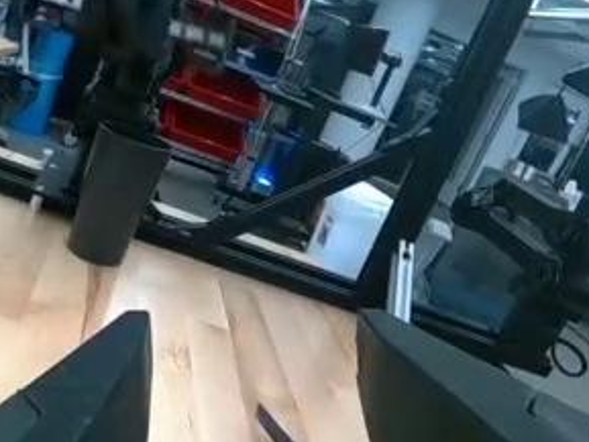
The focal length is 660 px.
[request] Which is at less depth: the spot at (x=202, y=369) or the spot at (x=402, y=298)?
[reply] The spot at (x=202, y=369)
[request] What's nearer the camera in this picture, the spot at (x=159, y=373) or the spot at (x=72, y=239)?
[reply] The spot at (x=159, y=373)
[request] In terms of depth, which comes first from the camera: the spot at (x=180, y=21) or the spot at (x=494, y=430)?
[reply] The spot at (x=494, y=430)
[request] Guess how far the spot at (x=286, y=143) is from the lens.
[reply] 435.4 centimeters
